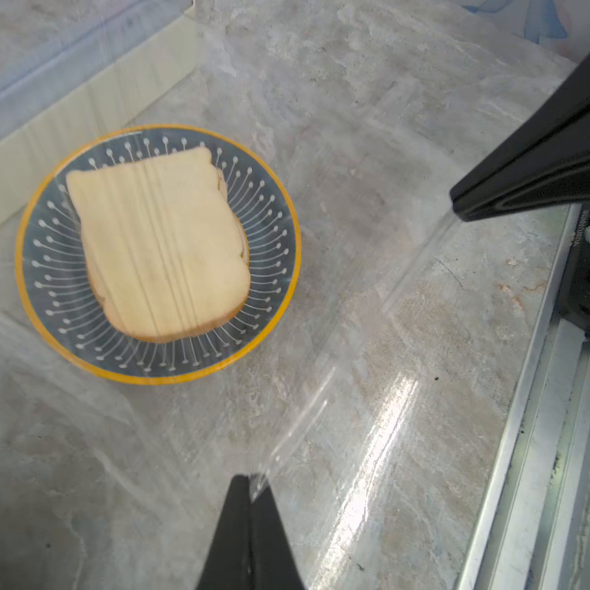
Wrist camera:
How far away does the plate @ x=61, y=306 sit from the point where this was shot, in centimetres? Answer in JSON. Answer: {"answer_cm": 23.3}
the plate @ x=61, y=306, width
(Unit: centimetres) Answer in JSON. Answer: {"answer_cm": 20.4}
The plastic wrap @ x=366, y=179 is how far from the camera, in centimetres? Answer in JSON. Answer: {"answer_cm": 32.1}
